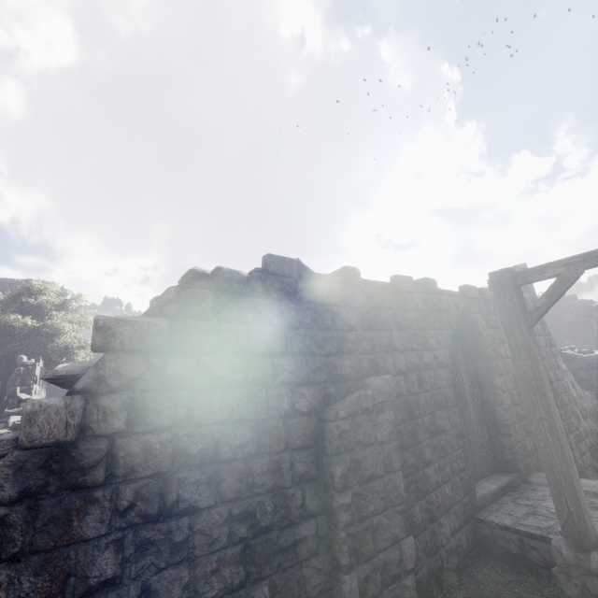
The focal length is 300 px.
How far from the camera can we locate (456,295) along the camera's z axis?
300 inches

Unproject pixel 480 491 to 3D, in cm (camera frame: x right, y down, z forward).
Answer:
(393, 415, 646)

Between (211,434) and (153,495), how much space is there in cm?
75

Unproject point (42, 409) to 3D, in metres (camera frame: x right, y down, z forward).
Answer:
(-2.27, 0.98, 2.64)

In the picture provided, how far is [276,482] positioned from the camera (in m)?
3.73

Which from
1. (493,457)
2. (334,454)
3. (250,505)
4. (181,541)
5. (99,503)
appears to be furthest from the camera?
(493,457)

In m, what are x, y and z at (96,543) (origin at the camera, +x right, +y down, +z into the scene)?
(-1.80, 2.17, 2.66)

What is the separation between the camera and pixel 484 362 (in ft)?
25.8

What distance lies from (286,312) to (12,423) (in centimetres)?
1086

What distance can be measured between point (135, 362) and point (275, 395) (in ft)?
5.83

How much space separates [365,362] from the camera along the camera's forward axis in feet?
16.8

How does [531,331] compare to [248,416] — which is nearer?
[248,416]

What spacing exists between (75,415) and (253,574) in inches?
101

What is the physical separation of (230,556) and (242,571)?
0.23m

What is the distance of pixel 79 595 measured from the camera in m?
2.52

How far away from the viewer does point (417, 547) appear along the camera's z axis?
471 cm

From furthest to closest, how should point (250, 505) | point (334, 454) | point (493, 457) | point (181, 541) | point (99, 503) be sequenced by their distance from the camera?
point (493, 457)
point (334, 454)
point (250, 505)
point (181, 541)
point (99, 503)

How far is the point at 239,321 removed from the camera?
4.04 metres

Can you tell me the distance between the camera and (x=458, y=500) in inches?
227

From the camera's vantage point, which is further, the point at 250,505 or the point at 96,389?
the point at 250,505

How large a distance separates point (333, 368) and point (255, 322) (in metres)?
1.49

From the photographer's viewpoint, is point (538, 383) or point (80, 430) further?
point (538, 383)

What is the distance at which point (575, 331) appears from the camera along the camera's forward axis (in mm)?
20297
